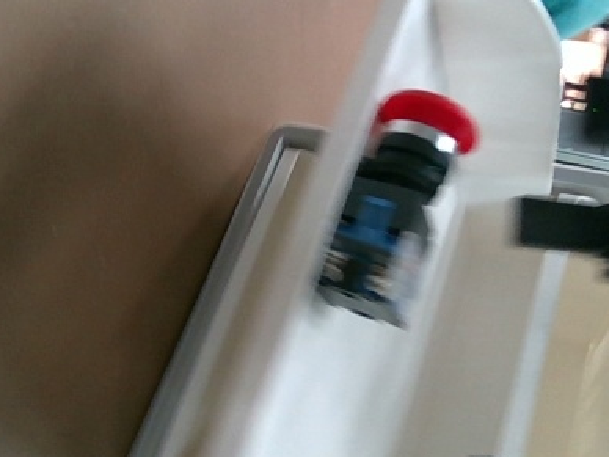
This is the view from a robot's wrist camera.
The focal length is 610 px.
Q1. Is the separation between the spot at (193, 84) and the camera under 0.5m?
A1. Yes

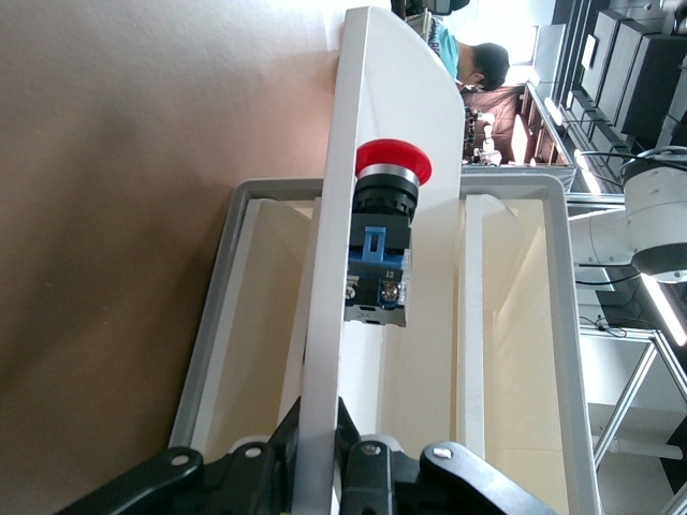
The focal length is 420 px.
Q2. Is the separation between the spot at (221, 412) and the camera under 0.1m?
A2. No

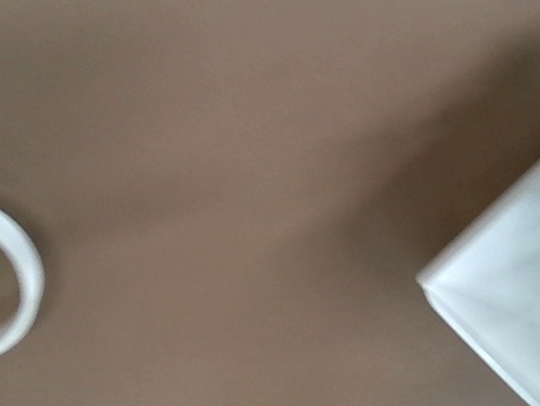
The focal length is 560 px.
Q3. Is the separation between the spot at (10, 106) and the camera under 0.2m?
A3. No

